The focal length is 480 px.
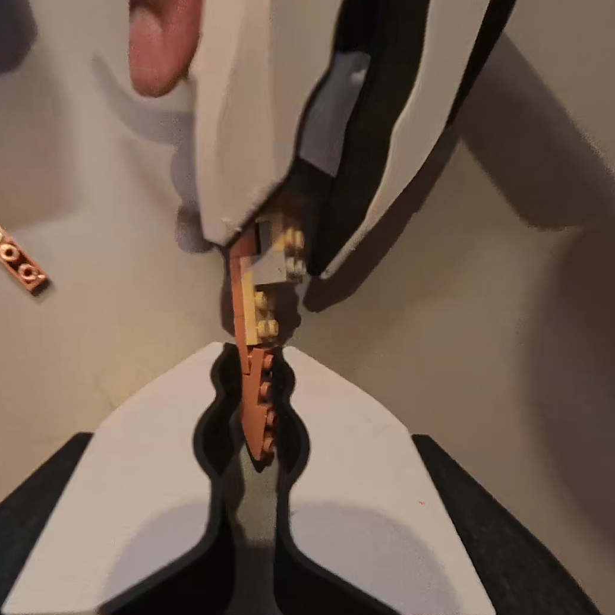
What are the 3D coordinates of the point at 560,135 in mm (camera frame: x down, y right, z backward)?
(-63, 97, -219)

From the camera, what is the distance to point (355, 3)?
0.164 meters

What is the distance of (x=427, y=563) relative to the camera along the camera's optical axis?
0.216ft

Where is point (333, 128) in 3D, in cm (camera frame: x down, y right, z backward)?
(-5.5, 0.6, -17.1)

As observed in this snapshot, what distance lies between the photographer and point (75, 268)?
0.521 ft

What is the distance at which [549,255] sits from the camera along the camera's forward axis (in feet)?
0.649

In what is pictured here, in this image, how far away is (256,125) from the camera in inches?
4.26

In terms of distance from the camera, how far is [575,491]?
0.165 meters

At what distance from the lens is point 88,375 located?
146 mm

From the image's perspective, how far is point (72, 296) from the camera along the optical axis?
0.509 ft

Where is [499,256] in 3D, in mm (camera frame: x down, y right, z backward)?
(-15, 69, -193)

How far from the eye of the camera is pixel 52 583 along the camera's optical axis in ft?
0.183
